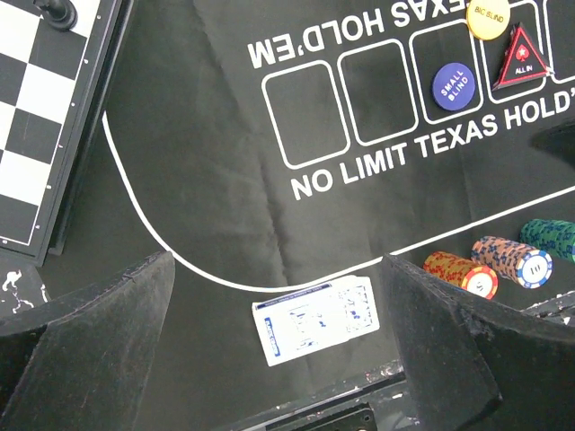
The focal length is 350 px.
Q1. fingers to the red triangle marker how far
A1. approx. 392 mm

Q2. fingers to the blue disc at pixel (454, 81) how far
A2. approx. 327 mm

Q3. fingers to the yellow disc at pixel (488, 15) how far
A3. approx. 376 mm

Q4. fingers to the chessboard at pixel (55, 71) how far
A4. approx. 255 mm

